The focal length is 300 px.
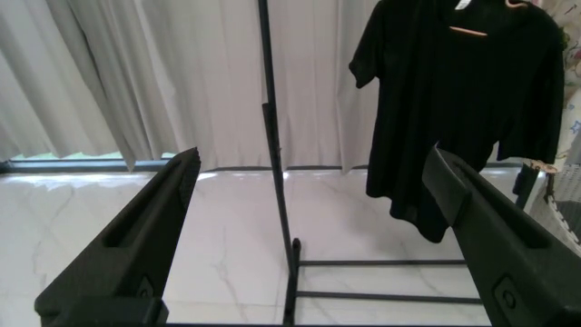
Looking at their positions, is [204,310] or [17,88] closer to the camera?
[204,310]

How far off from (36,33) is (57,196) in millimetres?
918

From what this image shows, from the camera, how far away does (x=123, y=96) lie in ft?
5.421

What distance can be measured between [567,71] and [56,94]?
7.307ft

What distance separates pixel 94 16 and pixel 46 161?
45.29 inches

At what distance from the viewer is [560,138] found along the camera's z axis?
0.571 meters

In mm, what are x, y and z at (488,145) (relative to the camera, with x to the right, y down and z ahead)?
(460, -46, 671)

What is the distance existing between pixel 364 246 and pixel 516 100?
879 millimetres

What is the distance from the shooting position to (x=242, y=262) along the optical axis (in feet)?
4.177

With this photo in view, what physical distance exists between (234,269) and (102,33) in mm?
1328

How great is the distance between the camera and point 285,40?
144.8 centimetres

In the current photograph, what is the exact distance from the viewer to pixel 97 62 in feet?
5.002

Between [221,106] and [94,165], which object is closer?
[221,106]

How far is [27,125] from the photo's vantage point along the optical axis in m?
1.843

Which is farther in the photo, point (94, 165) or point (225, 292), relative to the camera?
point (94, 165)

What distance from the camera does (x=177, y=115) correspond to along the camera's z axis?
1.638 metres

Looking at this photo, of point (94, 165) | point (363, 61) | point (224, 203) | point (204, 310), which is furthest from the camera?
point (94, 165)

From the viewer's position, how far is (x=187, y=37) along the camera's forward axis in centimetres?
146.4

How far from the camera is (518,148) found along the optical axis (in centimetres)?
61.5

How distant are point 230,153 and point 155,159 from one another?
47.8 centimetres

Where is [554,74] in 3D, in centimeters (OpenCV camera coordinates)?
(47.9, -16.6, 52.6)

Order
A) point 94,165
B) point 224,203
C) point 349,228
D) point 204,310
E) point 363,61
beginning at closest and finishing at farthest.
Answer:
point 363,61
point 204,310
point 349,228
point 224,203
point 94,165

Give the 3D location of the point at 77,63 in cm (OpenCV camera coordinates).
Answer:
(-101.8, -49.5, 140.3)
